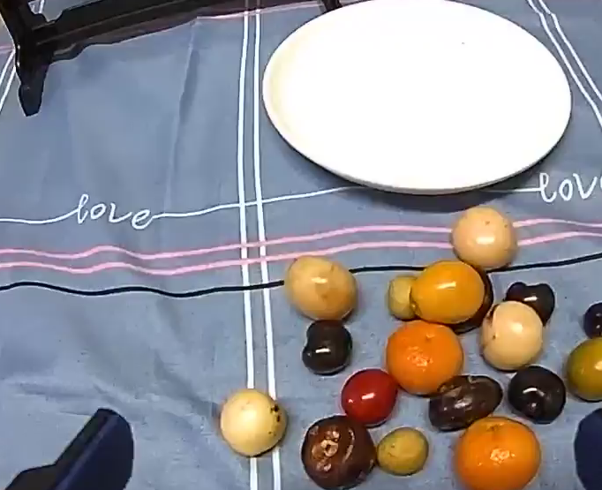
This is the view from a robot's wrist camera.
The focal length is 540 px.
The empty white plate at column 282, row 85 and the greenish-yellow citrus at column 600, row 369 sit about 0.333 m from each other.
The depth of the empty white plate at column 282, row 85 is 0.452 m.
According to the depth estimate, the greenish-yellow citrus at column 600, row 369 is 0.270 m from the camera.
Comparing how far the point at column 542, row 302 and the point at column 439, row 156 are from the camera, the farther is the point at column 439, row 156.
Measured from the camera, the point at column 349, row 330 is 0.327 m away.
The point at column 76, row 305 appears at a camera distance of 0.368 m.
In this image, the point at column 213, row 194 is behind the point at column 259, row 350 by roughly 0.076 m.
